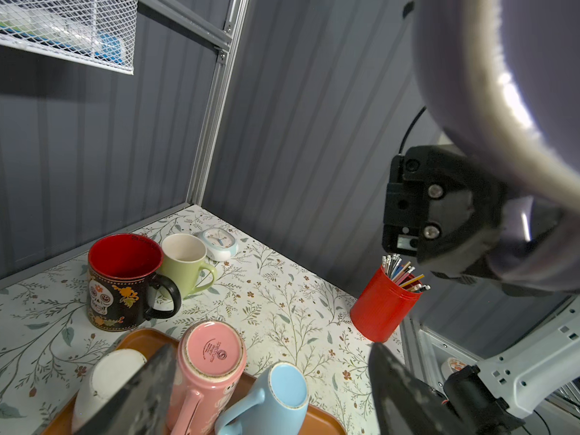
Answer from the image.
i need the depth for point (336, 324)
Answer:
23.6 inches
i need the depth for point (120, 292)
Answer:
13.3 inches
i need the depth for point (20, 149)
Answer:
13.0 inches
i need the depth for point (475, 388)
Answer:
15.8 inches
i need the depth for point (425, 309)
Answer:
28.8 inches
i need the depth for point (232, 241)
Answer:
25.7 inches
